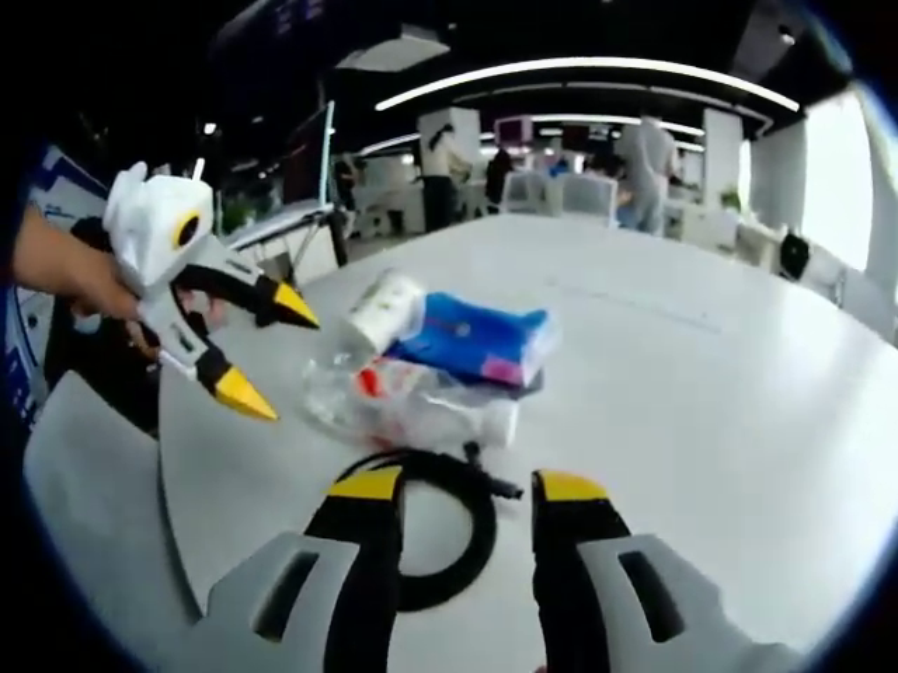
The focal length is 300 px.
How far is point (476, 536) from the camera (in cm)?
14.5
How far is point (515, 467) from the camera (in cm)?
19.1
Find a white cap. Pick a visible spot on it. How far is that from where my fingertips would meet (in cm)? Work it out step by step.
Where the fingertips would meet: at (487, 462), depth ~ 12.8 cm
White cap: at (500, 412), depth ~ 18.4 cm
Ahead = object depth - fingertip depth = 18.4 - 12.8 = 5.6 cm
Right of the fingertips ~ 1.2 cm
Down from the fingertips ~ -1.0 cm
Total distance = sqrt(ahead**2 + right**2 + down**2) = sqrt(5.6**2 + 1.2**2 + (-1.0)**2) = 5.8 cm
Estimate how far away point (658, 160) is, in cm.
169.7
